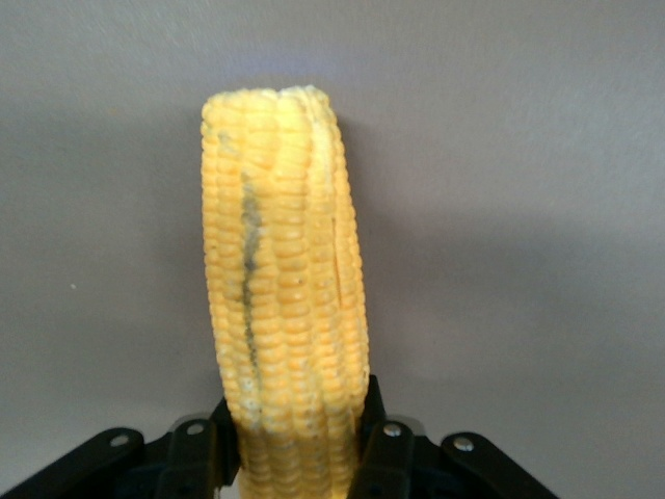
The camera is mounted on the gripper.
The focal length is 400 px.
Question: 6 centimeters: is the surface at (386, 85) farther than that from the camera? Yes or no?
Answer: yes

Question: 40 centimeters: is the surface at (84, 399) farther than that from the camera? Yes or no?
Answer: no

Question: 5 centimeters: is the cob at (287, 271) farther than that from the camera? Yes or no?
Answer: yes

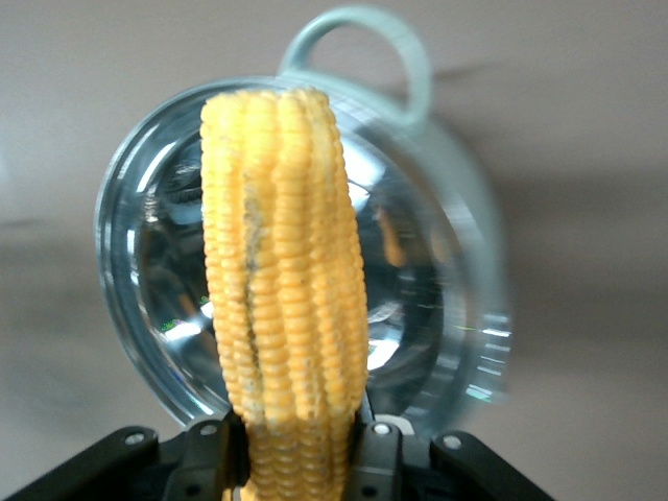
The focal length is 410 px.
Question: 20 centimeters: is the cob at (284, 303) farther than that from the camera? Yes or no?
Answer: no

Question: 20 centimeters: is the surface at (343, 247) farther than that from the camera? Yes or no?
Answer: no

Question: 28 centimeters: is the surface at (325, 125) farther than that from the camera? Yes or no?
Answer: no

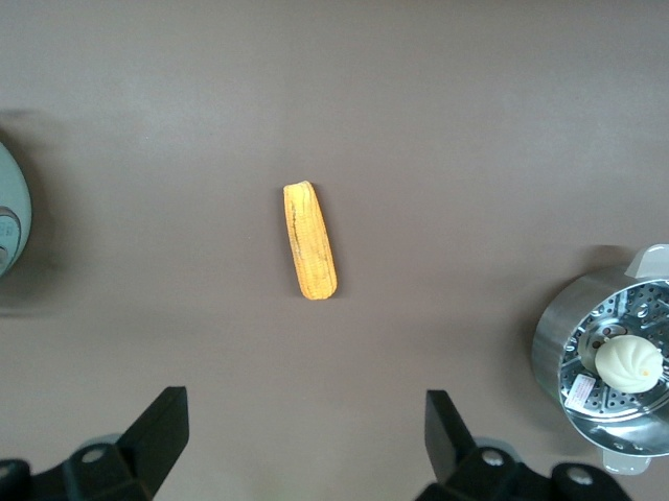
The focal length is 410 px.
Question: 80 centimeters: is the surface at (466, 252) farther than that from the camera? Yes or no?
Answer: no

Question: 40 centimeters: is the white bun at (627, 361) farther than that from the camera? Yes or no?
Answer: yes

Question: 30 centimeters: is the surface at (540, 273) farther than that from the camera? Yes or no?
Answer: yes

